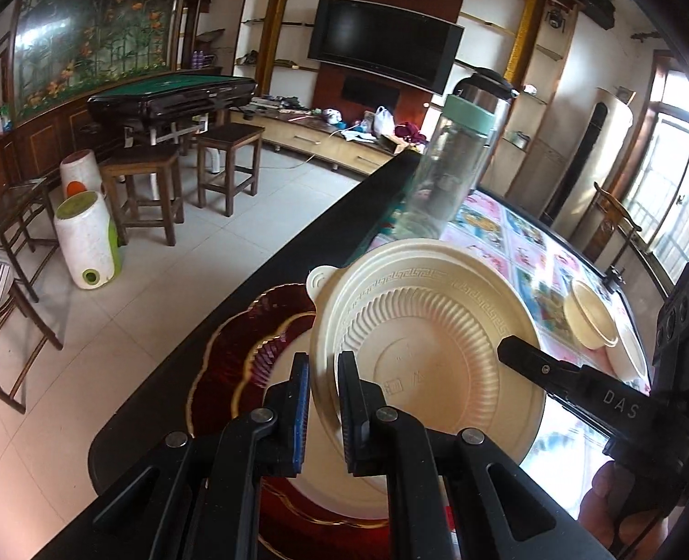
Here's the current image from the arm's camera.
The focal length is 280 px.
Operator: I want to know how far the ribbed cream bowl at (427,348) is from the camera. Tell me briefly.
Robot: It's about 17.1 cm away.
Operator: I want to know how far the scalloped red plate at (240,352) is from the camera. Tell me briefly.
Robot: It's about 16.6 cm away.
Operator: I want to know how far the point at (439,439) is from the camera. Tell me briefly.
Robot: It's about 6.9 cm away.
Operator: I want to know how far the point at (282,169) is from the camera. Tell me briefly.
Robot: It's about 206.0 cm away.
